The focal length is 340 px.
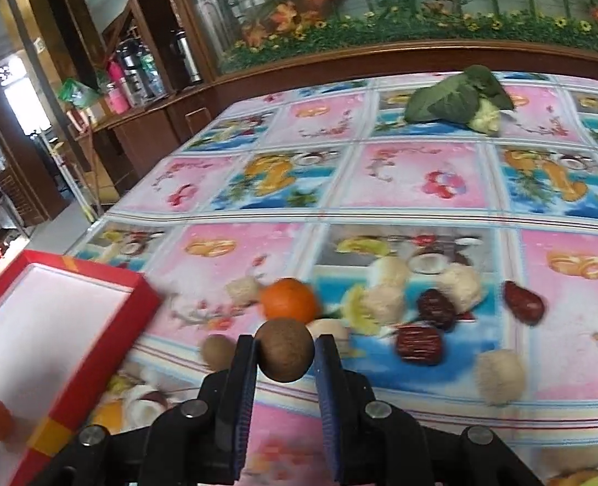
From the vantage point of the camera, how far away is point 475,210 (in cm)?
23.5

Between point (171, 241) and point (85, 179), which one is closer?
point (171, 241)

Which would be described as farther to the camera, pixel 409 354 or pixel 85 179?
pixel 85 179

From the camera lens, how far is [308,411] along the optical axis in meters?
0.15

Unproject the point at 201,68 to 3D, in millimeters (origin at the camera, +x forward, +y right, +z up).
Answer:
(1341, -432, 797)

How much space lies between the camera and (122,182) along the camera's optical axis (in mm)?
1994

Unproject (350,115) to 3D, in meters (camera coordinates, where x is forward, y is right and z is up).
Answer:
(0.448, 0.073, 0.179)

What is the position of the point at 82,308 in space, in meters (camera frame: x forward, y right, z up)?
(0.255, -0.194, -0.057)

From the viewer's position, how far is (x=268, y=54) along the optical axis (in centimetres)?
123.8

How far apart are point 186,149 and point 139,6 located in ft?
4.25

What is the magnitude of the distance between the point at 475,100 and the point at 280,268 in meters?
0.28

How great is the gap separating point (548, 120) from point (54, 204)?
160.55 inches

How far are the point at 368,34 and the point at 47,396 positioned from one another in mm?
1345

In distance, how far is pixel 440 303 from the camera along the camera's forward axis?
0.17 meters

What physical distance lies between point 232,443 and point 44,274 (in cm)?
38.2

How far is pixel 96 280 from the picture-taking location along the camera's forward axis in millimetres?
273

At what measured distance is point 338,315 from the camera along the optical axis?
19.7 centimetres

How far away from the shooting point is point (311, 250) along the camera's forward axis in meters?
0.25

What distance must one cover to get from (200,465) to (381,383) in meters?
0.12

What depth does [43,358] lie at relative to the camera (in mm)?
214

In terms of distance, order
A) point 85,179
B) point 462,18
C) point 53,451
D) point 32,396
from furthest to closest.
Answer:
point 85,179
point 462,18
point 32,396
point 53,451

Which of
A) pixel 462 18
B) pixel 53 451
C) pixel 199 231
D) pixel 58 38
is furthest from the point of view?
pixel 58 38

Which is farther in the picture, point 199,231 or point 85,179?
point 85,179
